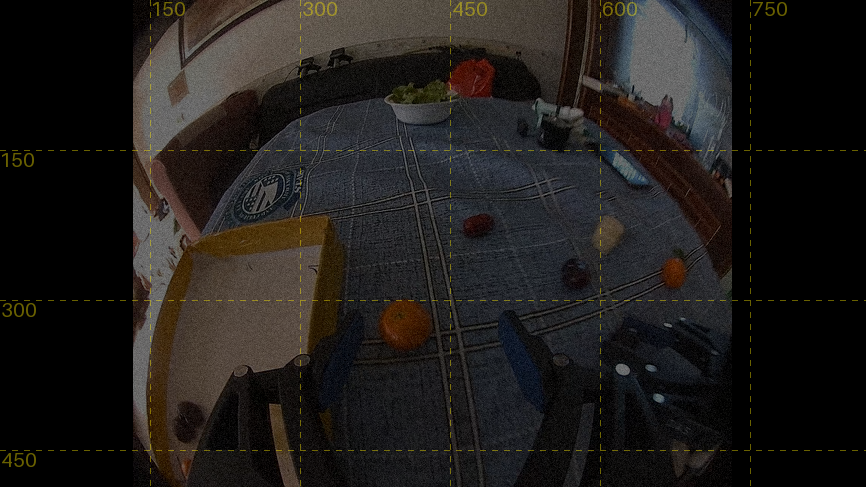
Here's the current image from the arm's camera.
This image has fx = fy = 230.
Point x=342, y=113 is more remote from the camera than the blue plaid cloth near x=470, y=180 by 18.7 cm.
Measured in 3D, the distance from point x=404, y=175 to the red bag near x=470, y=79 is 86.4 cm.
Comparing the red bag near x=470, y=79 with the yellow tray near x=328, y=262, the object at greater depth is the red bag.
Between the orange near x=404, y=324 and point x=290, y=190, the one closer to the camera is the orange near x=404, y=324.
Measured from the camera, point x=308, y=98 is 101.6 cm away.
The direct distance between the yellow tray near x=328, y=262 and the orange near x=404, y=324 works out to 7.5 cm.
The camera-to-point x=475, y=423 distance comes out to 11.9 cm.
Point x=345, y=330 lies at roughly 9.2 cm from the camera.
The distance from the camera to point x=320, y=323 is 13.2 cm.
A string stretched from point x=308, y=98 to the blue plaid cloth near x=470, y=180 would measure 137.0 cm.
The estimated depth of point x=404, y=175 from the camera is 28.5 cm.
